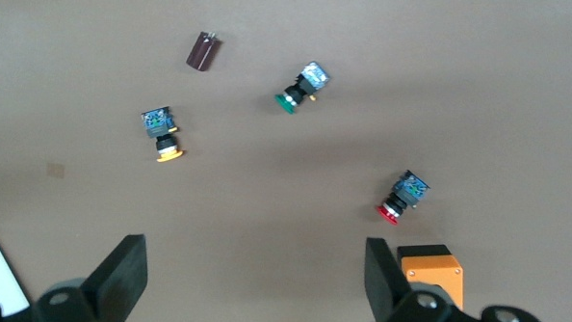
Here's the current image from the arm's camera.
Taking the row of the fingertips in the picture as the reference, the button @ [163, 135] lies above it.
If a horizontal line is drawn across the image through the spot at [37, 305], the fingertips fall above it.
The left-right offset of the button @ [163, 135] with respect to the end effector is 16.5 centimeters to the left.
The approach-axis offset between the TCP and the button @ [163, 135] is 39.3 centimeters.
